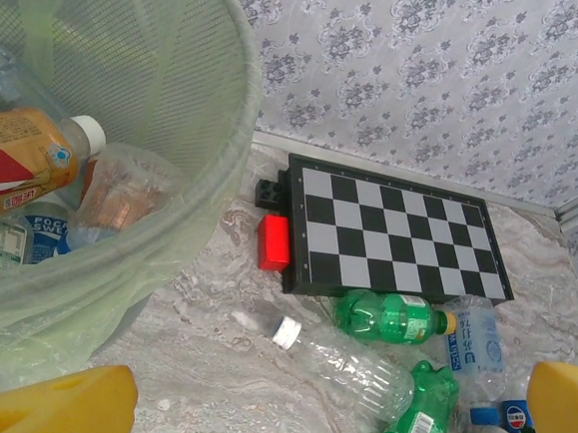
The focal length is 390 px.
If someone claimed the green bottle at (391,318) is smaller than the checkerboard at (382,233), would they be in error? No.
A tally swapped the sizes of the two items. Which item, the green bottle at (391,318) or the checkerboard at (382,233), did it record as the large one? The green bottle.
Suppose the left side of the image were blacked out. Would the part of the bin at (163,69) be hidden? Yes.
